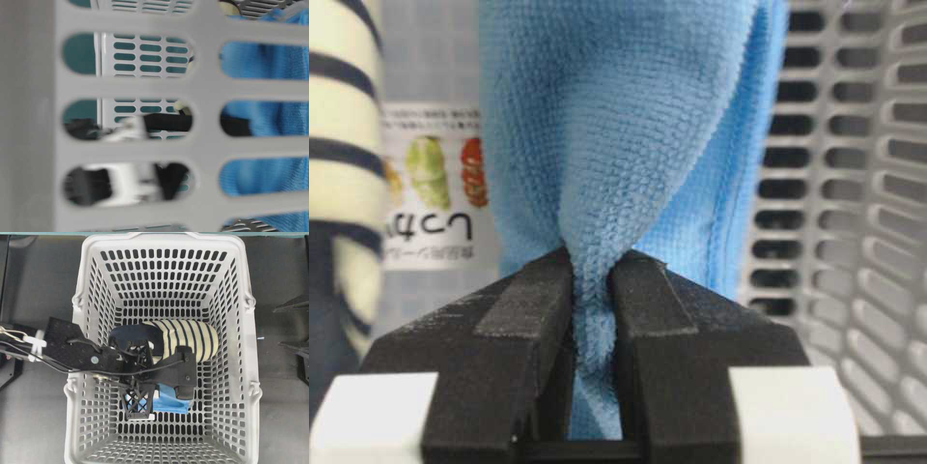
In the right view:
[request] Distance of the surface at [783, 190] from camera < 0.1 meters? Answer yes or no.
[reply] no
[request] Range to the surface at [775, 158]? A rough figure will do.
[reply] From the lens, the surface at [775, 158] is about 0.26 meters away.
